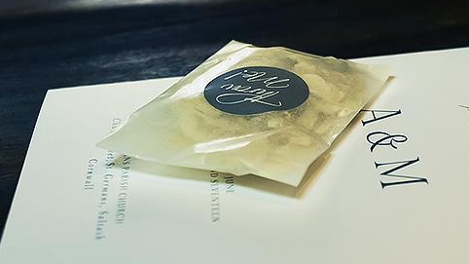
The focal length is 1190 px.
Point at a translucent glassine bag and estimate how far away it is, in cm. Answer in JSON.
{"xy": [250, 113], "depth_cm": 41.8}
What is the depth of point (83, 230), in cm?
38.1
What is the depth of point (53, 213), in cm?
38.7
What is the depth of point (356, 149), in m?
0.410
